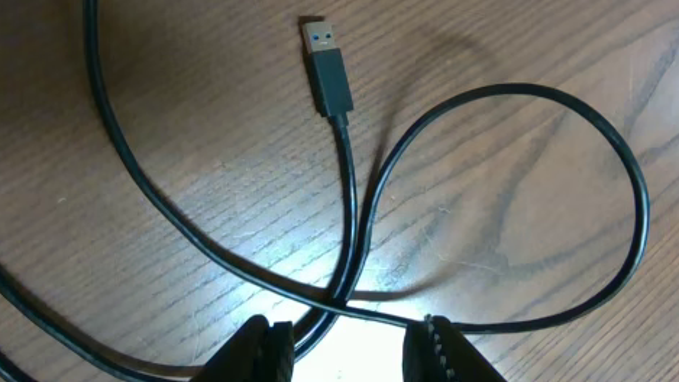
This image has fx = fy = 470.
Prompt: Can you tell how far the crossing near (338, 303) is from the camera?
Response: Roughly 21.1 cm from the viewpoint.

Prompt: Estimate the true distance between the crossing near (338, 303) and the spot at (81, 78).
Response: It comes to 13.7 cm.

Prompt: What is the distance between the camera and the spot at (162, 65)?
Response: The depth is 18.3 cm.

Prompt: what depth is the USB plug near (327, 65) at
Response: Its depth is about 19.6 cm.

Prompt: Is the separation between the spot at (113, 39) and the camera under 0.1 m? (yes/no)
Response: No.

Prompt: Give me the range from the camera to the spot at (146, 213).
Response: That's 18.7 cm.

